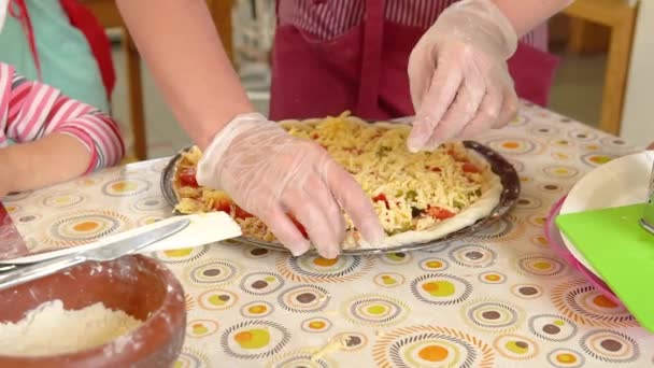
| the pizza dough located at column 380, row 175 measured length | 34cm |
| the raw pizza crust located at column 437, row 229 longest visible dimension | 31cm |
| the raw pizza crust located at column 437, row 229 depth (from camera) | 111cm |
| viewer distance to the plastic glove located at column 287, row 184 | 107cm |
